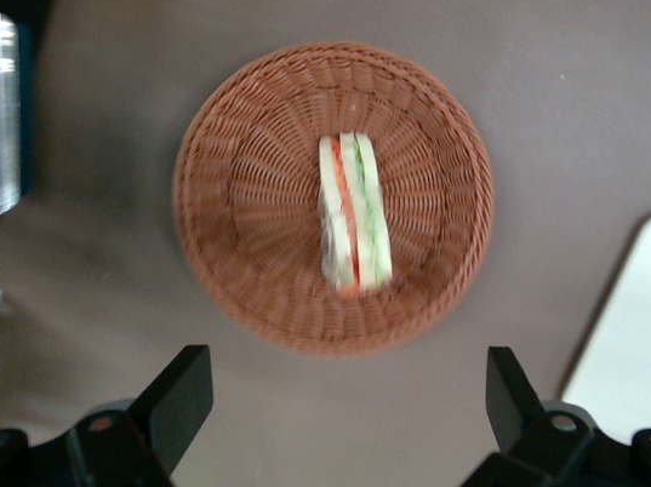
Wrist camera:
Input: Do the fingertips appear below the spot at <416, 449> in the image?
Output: no
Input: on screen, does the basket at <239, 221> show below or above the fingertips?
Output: above
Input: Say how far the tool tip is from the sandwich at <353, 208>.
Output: about 24.2 cm
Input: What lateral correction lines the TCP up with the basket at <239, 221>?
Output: left: 13.6 cm
